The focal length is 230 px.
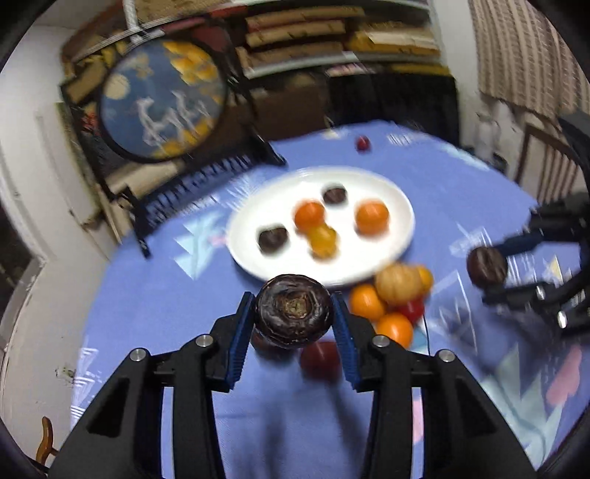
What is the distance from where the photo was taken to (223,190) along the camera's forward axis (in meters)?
0.513

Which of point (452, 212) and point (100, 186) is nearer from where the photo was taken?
point (452, 212)

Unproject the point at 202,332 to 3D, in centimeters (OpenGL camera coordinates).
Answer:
(-10.3, -10.4, -23.3)

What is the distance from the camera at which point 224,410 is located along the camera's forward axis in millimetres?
160

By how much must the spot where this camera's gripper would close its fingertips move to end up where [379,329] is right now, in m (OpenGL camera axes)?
(0.074, -0.038, -0.040)

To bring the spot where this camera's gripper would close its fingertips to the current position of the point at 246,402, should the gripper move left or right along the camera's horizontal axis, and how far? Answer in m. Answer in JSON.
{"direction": "left", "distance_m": 0.041}

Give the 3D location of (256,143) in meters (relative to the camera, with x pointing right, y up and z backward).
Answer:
(-0.090, 0.252, -0.533)

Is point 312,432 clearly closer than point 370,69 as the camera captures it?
Yes

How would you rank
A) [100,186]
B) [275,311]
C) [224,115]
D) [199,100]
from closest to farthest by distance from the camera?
[275,311]
[100,186]
[199,100]
[224,115]

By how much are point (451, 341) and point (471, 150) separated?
1520mm

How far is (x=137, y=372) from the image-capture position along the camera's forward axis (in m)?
0.054

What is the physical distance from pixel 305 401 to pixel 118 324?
299 millimetres

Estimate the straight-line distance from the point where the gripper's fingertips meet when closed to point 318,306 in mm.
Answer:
25

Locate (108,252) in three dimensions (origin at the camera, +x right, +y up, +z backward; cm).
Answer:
(-120.4, -7.0, -113.1)

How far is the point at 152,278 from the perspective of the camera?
0.328 m

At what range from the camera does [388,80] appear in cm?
96.2

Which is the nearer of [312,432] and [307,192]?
[312,432]

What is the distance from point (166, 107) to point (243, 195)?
263 mm

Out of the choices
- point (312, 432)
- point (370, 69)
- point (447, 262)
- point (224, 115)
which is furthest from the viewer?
point (370, 69)

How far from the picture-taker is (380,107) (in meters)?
1.983

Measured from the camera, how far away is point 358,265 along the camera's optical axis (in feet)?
0.825

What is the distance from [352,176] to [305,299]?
1.014ft

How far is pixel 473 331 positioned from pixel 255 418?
0.725ft

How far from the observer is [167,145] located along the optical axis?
39.5cm

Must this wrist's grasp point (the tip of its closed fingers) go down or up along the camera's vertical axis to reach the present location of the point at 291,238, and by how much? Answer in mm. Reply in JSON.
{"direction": "up", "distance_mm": 40}

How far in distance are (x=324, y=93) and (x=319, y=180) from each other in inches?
38.53

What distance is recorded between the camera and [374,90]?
1894 mm
